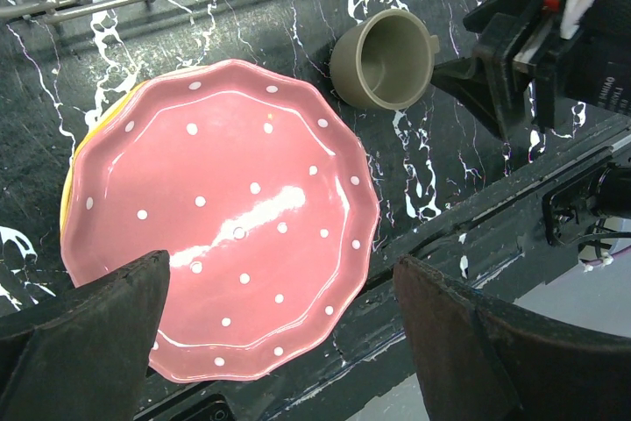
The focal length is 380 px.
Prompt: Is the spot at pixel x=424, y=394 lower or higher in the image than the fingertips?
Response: The spot at pixel x=424, y=394 is lower in the image.

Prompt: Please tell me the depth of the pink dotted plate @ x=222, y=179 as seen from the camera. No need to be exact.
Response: That's 9 inches.

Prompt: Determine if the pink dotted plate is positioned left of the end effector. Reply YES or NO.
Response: YES

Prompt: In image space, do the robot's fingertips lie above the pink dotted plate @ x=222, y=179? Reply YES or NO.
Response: NO.

